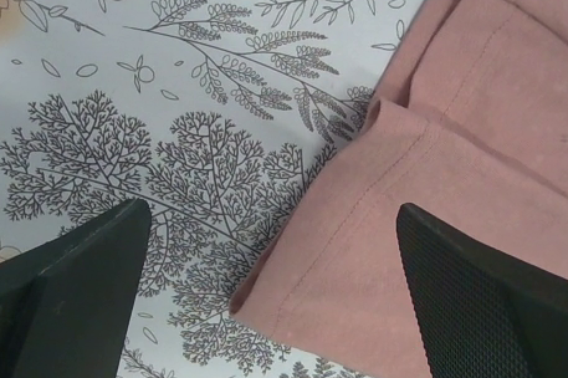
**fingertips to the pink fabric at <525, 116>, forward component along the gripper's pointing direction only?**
Estimated 6 centimeters.

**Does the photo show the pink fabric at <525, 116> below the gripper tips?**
No.

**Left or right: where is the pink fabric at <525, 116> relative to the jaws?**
I'd say right.

